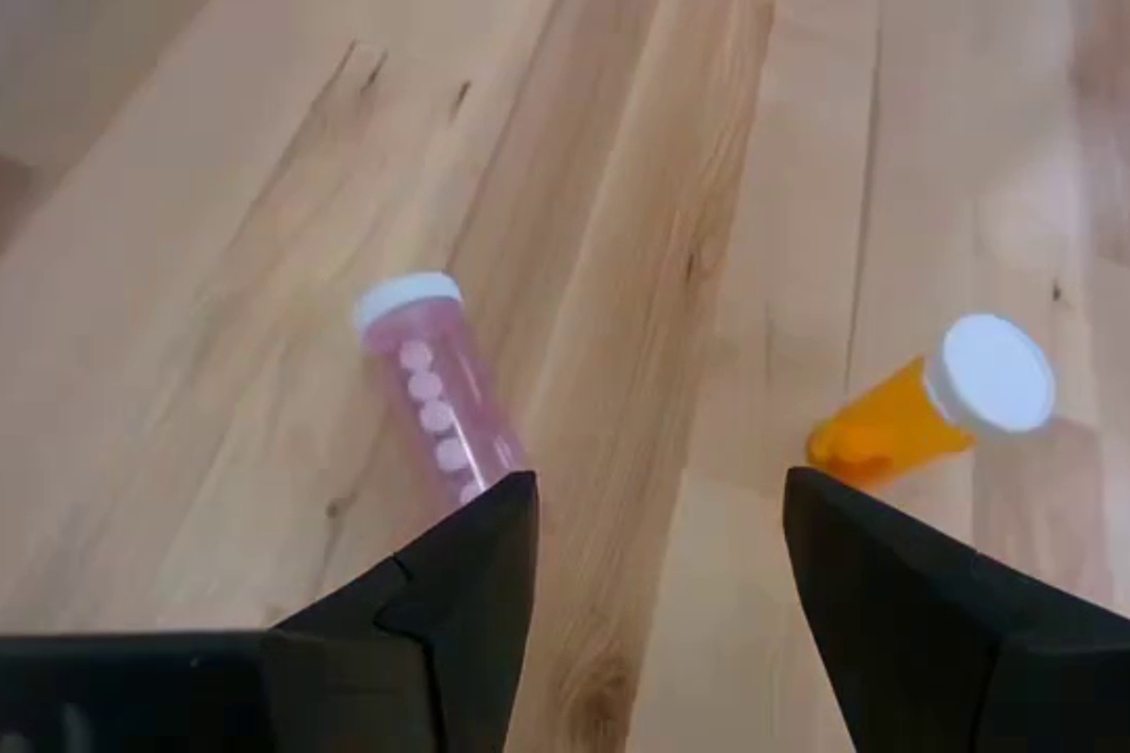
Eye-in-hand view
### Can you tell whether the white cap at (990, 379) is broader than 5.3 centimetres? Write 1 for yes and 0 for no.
0

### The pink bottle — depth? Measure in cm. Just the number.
16.7

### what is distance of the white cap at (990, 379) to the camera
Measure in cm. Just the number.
13.6

